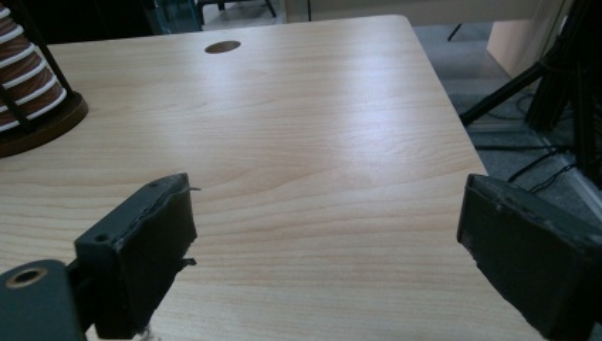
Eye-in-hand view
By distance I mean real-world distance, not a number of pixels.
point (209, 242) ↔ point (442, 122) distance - 18.0 centimetres
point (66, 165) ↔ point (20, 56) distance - 10.1 centimetres
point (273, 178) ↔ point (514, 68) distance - 186.4 centimetres
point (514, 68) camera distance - 158.5 centimetres
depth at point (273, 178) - 19.9 centimetres
